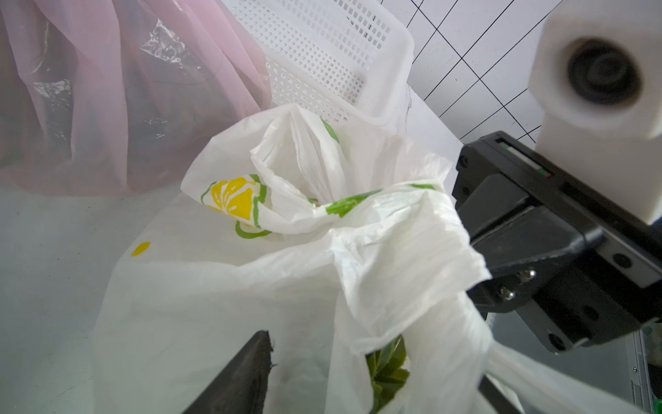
The gripper is lined up with the tied pink bag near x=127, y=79 once it moves 16.8 centimeters left and 9.0 centimeters up.
For the fingertips to be even with the tied pink bag, the arm must advance 14.3 centimeters.
